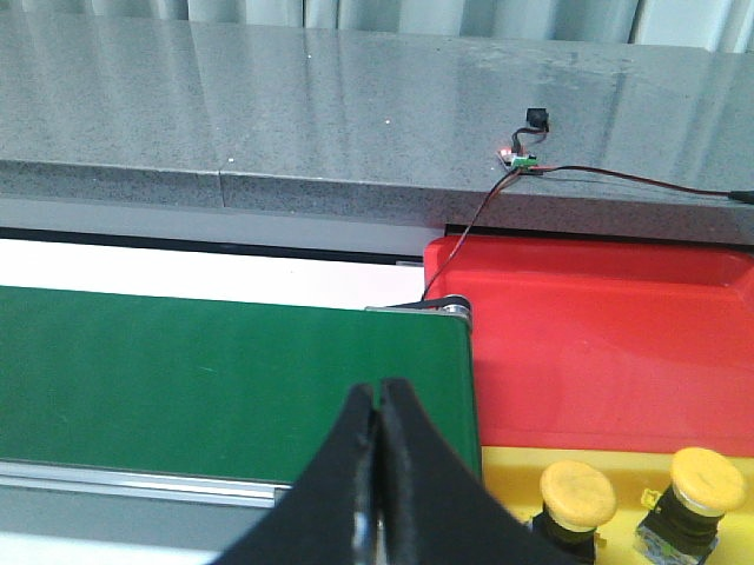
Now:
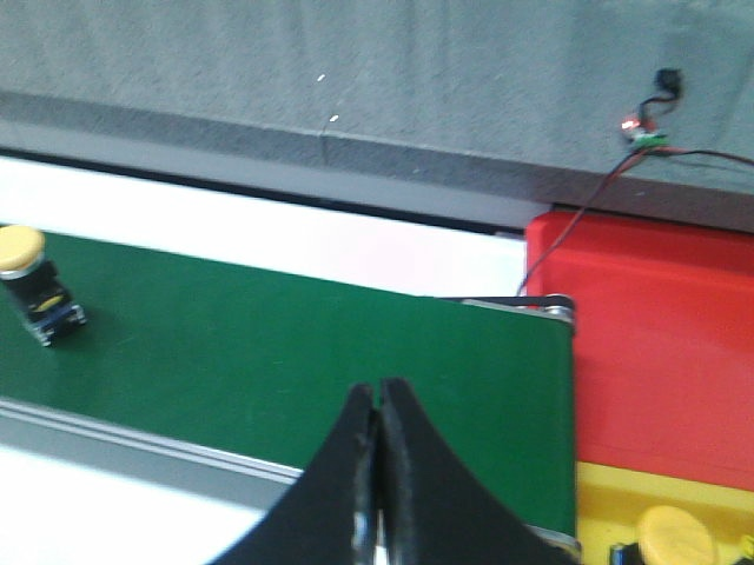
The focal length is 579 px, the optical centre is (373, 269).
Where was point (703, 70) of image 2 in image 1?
[567, 110]
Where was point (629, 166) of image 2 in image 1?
[507, 184]
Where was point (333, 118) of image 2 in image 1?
[231, 159]
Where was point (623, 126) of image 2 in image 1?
[500, 154]
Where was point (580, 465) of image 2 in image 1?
[484, 449]
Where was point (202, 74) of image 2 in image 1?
[95, 130]
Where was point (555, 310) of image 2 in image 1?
[452, 308]
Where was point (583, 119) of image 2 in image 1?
[465, 151]
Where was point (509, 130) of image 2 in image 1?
[399, 162]
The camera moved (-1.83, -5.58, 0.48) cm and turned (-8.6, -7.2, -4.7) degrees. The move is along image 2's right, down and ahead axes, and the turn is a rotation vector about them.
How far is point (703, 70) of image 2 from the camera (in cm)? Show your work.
In image 1: (567, 110)
Lens distortion: small
With the camera's turn undone = (567, 110) rotated by (8.6, 7.2, 4.7) degrees = (683, 22)
Shift in y = 22 - 70 = -48 px
Pixels from centre = 22 - 269 = -247 px
Depth = (focal length * move down - pixels from centre * move ahead) / shift = (579 * (-5.58) - (-247) * 0.48) / (-48) = (-3230.82 - (-118.56)) / (-48) = -3112.26 / (-48) = 64.8 cm
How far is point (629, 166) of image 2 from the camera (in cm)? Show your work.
In image 1: (507, 184)
Lens distortion: small
With the camera's turn undone = (507, 184) rotated by (8.6, 7.2, 4.7) degrees = (603, 103)
Shift in y = 103 - 166 = -63 px
Pixels from centre = 103 - 269 = -166 px
Depth = (focal length * move down - pixels from centre * move ahead) / shift = (579 * (-5.58) - (-166) * 0.48) / (-63) = (-3230.82 - (-79.68)) / (-63) = -3151.14 / (-63) = 50.0 cm
